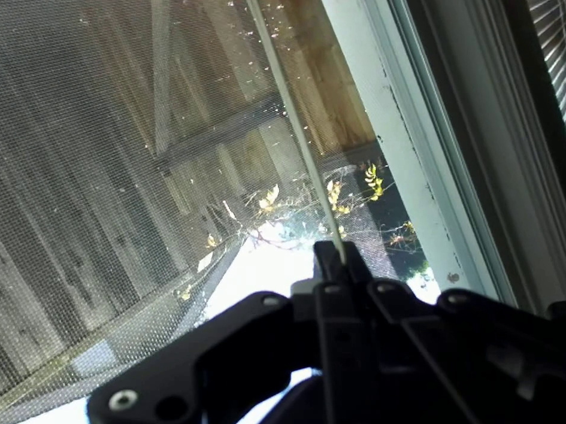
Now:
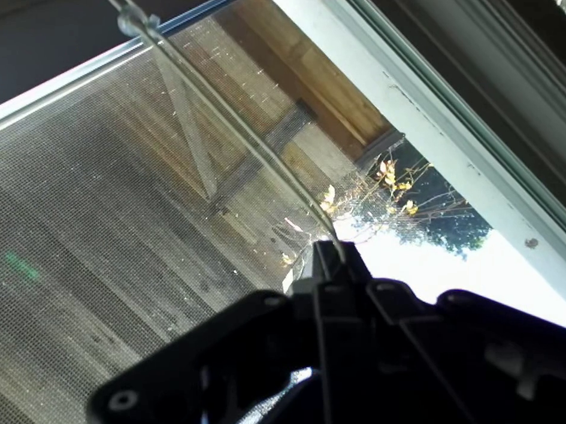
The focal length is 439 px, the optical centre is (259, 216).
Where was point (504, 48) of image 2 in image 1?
[496, 86]
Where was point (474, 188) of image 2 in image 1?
[422, 210]
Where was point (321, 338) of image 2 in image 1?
on the gripper
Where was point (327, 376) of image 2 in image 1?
on the gripper
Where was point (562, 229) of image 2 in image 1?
[486, 268]
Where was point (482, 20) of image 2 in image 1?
[487, 53]
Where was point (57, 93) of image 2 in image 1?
out of view
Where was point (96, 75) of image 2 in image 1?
out of view
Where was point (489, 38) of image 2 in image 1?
[487, 72]
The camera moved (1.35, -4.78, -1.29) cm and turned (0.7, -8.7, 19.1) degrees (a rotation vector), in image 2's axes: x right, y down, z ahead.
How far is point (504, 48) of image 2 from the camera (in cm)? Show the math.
In image 1: (496, 86)
Lens distortion: small
With the camera's turn undone = (496, 86) rotated by (-0.7, 8.7, -19.1) degrees = (525, -8)
Shift in y = -8 - 48 = -56 px
Pixels from centre = -8 - 216 = -224 px
Depth = (focal length * move down - pixels from centre * move ahead) / shift = (439 * (-4.78) - (-224) * (-1.29)) / (-56) = (-2098.42 - 288.96) / (-56) = -2387.38 / (-56) = 42.6 cm
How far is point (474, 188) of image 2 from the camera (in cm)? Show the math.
In image 1: (422, 210)
Lens distortion: small
With the camera's turn undone = (422, 210) rotated by (-0.7, 8.7, -19.1) degrees = (490, 147)
Shift in y = 147 - 188 = -41 px
Pixels from centre = 147 - 216 = -69 px
Depth = (focal length * move down - pixels from centre * move ahead) / shift = (439 * (-4.78) - (-69) * (-1.29)) / (-41) = (-2098.42 - 89.01) / (-41) = -2187.43 / (-41) = 53.4 cm
